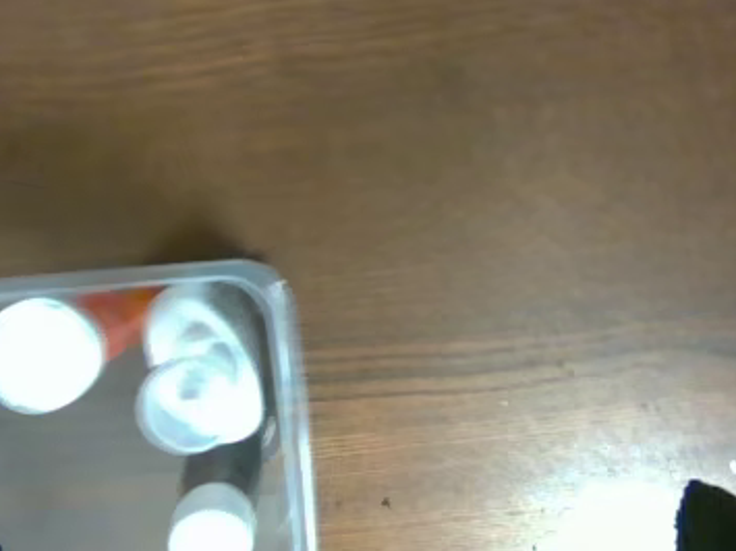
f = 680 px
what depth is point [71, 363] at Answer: 19.6 cm
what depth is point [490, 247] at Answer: 34.7 cm
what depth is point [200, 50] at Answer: 31.9 cm
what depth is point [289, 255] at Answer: 33.8 cm
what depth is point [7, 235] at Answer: 32.2 cm
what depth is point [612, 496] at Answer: 37.5 cm
